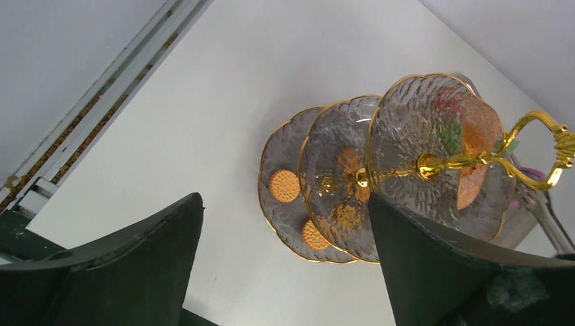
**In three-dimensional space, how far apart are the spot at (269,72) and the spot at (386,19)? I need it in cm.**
27.6 cm

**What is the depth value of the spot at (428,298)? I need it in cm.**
8.8 cm

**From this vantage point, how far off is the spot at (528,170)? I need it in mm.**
624 mm

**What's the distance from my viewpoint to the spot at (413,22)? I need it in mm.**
588 mm

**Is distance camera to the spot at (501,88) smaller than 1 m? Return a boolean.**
True

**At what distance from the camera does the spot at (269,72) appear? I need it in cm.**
47.5 cm

